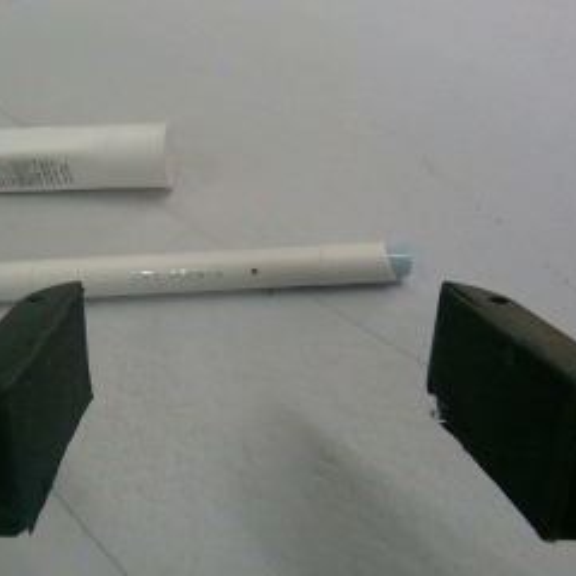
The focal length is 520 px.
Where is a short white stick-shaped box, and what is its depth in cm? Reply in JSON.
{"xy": [58, 157], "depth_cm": 19.3}
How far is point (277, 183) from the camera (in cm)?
20.5
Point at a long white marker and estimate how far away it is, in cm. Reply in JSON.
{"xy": [178, 274], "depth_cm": 16.4}
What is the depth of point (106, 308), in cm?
16.9
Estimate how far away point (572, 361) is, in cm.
7.0
